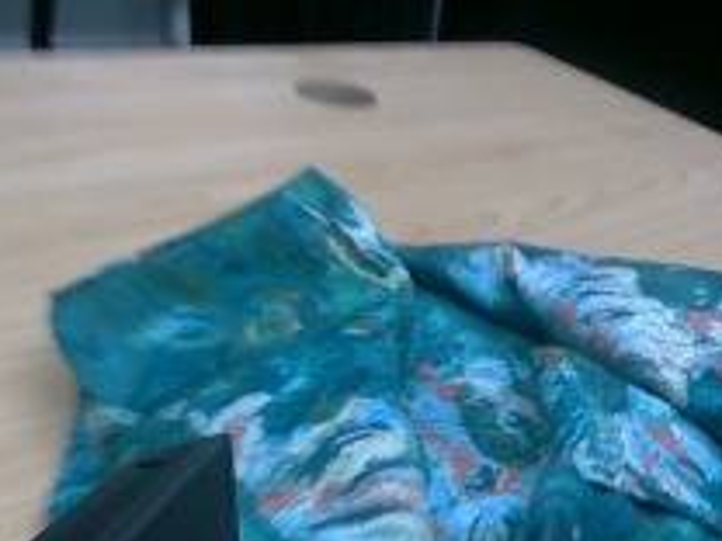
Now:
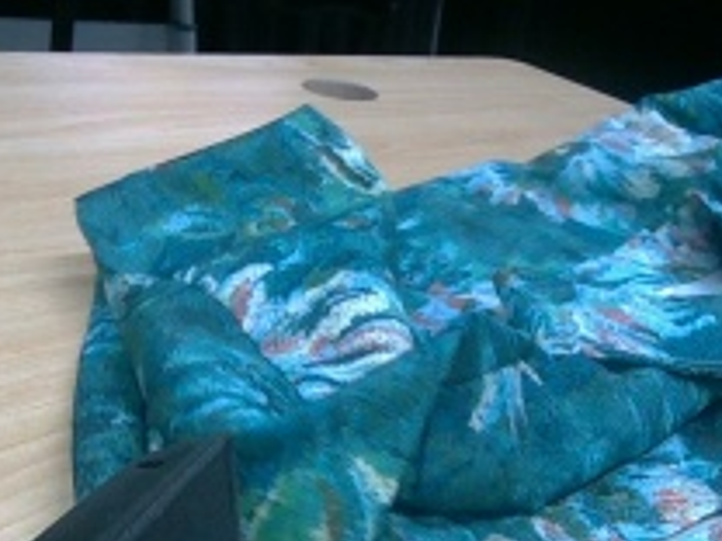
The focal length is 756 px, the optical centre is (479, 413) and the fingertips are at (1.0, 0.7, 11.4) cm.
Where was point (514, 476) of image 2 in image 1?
out of view
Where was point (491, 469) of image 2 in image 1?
out of view
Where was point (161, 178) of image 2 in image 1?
[145, 274]
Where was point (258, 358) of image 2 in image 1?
[255, 519]
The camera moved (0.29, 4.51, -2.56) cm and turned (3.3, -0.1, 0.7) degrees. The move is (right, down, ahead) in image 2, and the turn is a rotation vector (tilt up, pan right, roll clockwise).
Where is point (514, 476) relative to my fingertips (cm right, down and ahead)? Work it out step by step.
In image 1: out of view, so can't triangulate
Depth by eye ≈ 18.4 cm
Right of the camera = (x - centre x) × depth / focal length = (514 - 479) × 18.4 / 756 = 0.9 cm
Down from the camera = (y - centre y) × depth / focal length = (476 - 413) × 18.4 / 756 = 1.5 cm
Offset = (right, down, depth) - fingertips = (0.9, 1.5, 18.4) - (1.0, 0.7, 11.4) = (-0.1, 0.8, 7.0) cm
Between the fingers? no
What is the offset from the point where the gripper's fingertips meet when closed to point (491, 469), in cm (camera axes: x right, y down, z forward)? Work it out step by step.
In image 1: out of view, so can't triangulate
Depth by eye ≈ 17.9 cm
Right of the camera = (x - centre x) × depth / focal length = (491 - 479) × 17.9 / 756 = 0.3 cm
Down from the camera = (y - centre y) × depth / focal length = (469 - 413) × 17.9 / 756 = 1.3 cm
Offset = (right, down, depth) - fingertips = (0.3, 1.3, 17.9) - (1.0, 0.7, 11.4) = (-0.7, 0.6, 6.5) cm
Between the fingers? no
